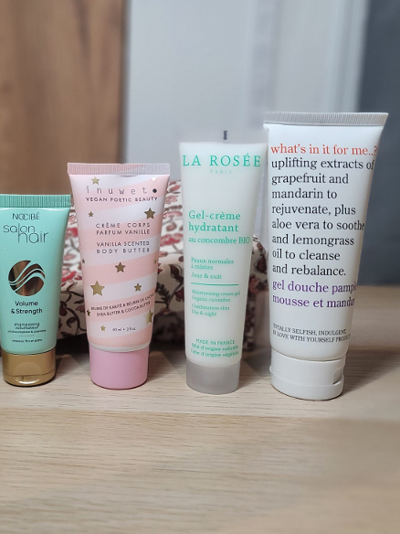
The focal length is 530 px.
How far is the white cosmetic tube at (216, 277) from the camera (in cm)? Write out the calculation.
Opposite edges: (223, 130), (221, 393)
Actual span: about 14.8 cm
Span in pixels = sqrt((223 - 221)^2 + (393 - 130)^2) = 263 px
Depth = focal length * actual span / span in pixels = 530 * 14.8 / 263 = 29.8 cm
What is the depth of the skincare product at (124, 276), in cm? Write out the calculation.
Opposite edges: (119, 163), (114, 389)
Actual span: about 13.1 cm
Span in pixels = sqrt((119 - 114)^2 + (389 - 163)^2) = 226 px
Depth = focal length * actual span / span in pixels = 530 * 13.1 / 226 = 30.7 cm
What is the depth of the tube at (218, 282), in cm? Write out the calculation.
Opposite edges: (222, 141), (222, 393)
Actual span: about 14.2 cm
Span in pixels = 393 - 141 = 252 px
Depth = focal length * actual span / span in pixels = 530 * 14.2 / 252 = 29.9 cm
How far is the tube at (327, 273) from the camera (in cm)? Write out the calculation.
Opposite edges: (325, 113), (325, 400)
Actual span: about 16.0 cm
Span in pixels = 400 - 113 = 287 px
Depth = focal length * actual span / span in pixels = 530 * 16.0 / 287 = 29.5 cm
